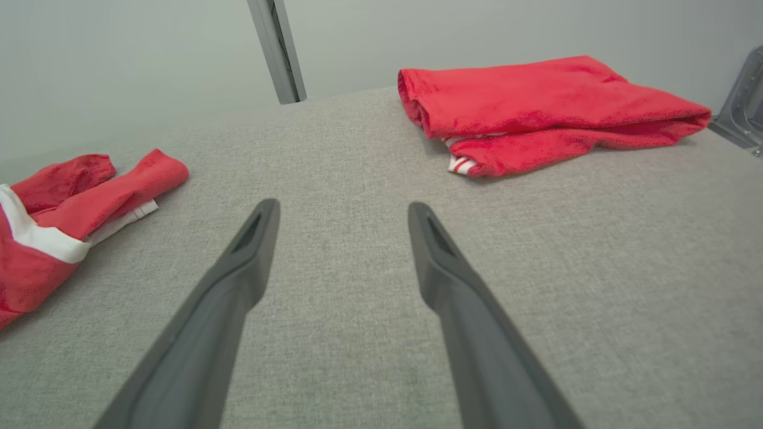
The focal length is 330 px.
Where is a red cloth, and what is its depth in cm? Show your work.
Pixel: (564, 106)
Opposite edges: (418, 125), (697, 104)
Size in pixels = √((697 - 418)² + (125 - 104)²) = 280 px
Real size ≈ 20.9 cm
Distance from the camera = focal length · real size / size in pixels = 330 · 20.9 / 280 = 24.6 cm
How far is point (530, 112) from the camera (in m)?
0.247
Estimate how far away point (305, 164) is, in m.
0.284
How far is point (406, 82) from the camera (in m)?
0.321
